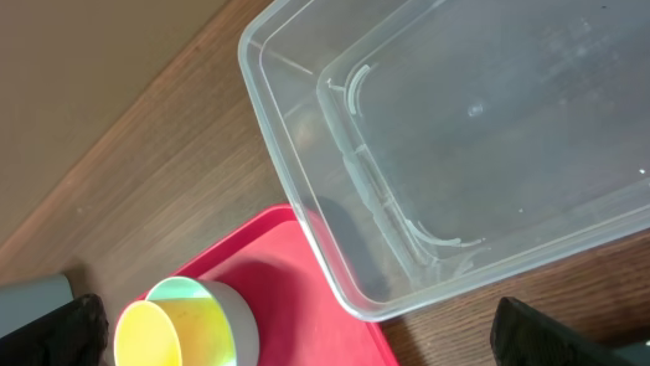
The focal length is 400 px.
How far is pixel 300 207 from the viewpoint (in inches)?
8.42

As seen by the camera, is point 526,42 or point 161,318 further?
point 161,318

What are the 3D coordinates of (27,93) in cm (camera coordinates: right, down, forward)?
(-29.1, -8.7, 37.0)

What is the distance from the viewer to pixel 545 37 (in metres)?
0.254

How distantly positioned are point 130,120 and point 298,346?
0.313 m

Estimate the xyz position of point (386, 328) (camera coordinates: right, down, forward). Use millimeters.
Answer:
(44, 105, 299)

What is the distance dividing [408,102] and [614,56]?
0.395 feet

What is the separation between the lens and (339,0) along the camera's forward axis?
24.7 centimetres

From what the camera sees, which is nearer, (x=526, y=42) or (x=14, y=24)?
(x=526, y=42)

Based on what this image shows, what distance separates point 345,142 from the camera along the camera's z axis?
0.312 meters

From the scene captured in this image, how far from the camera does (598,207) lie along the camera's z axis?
0.786 feet

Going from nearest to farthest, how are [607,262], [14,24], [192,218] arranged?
[607,262] < [14,24] < [192,218]

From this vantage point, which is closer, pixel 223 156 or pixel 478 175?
pixel 478 175

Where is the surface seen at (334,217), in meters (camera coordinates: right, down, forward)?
(0.007, 0.026, 0.312)

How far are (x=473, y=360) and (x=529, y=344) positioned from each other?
0.211 m

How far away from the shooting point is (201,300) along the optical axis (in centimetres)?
32.3

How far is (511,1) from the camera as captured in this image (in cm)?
26.3

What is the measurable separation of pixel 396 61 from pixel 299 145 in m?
0.113

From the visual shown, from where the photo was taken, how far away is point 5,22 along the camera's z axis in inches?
11.71

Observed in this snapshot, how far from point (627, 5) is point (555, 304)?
17.8cm

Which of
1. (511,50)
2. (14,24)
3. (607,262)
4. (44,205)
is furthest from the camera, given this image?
(44,205)

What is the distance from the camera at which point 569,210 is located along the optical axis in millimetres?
246

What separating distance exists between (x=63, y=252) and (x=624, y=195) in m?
0.586
